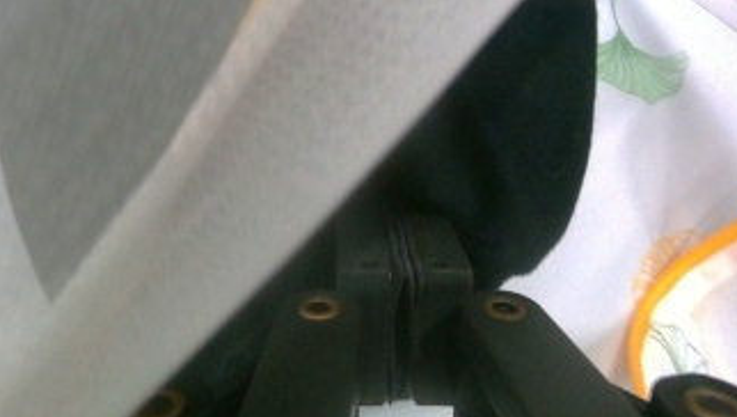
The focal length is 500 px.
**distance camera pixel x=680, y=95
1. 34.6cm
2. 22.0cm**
2.

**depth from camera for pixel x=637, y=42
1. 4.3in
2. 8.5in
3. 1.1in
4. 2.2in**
2.

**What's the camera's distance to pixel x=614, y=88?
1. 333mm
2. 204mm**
2.

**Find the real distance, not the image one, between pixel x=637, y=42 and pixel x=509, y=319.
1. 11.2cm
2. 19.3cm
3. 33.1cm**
2.

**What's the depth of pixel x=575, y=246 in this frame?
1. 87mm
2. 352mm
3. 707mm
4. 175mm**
4.

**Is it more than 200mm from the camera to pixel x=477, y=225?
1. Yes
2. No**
2.

